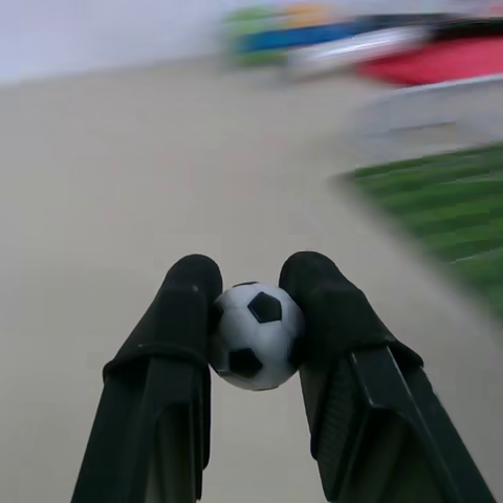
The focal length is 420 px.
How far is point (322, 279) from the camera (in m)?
0.08
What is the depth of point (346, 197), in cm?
24.8
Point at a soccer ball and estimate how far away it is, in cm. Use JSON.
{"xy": [257, 330], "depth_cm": 7.3}
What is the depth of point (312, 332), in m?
0.07
